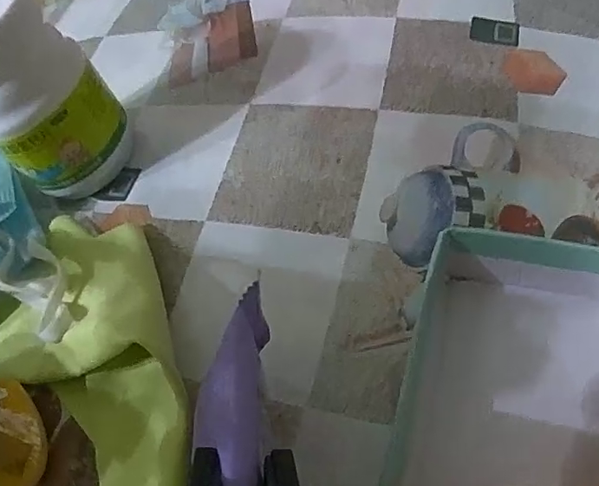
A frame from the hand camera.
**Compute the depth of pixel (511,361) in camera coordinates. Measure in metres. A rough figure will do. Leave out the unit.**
0.16

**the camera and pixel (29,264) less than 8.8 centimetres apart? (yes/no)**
no

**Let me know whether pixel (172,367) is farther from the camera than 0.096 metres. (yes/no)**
yes

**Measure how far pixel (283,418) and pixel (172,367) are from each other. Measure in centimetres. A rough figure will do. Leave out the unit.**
4

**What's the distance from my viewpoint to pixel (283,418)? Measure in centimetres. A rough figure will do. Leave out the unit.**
17

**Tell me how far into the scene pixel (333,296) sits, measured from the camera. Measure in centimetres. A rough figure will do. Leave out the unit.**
19

